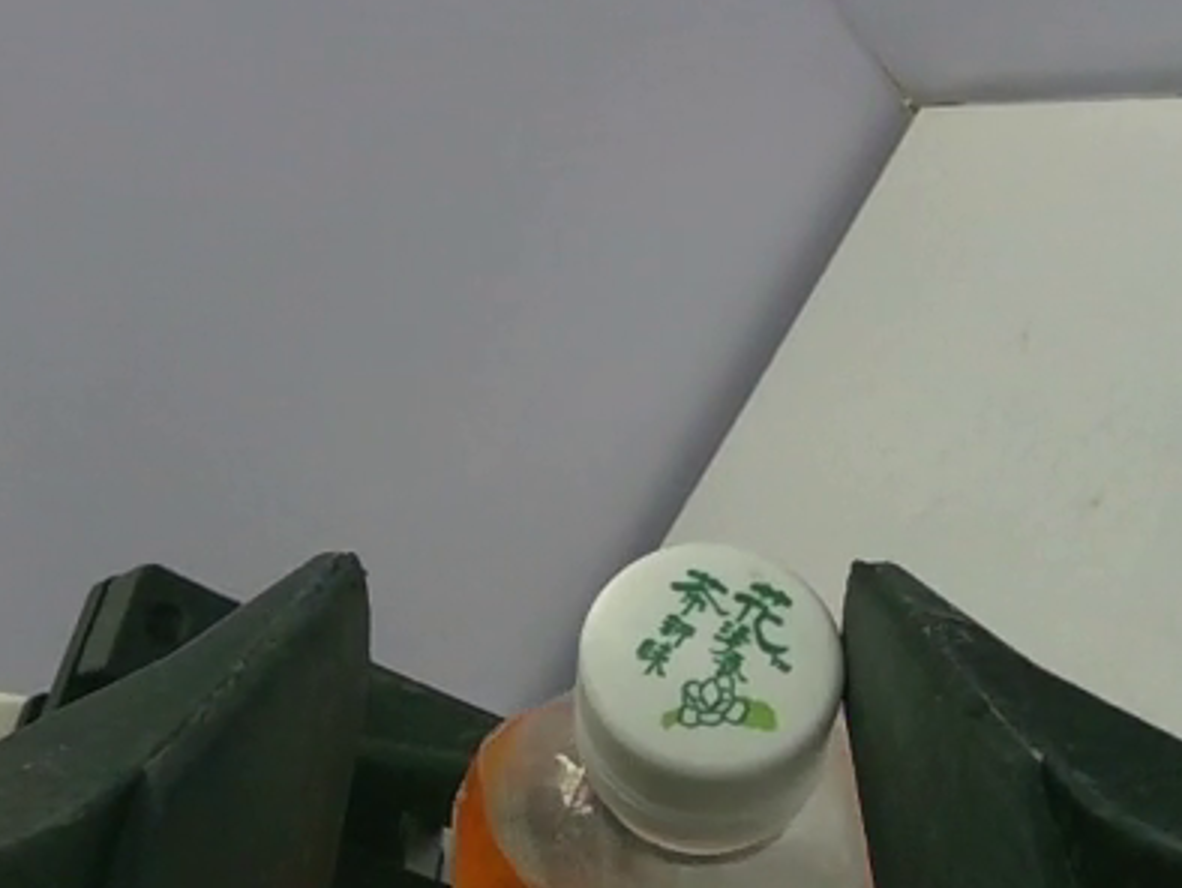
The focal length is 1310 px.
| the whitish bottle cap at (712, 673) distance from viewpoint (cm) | 14.0 |
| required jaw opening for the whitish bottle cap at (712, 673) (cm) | 2.7 |
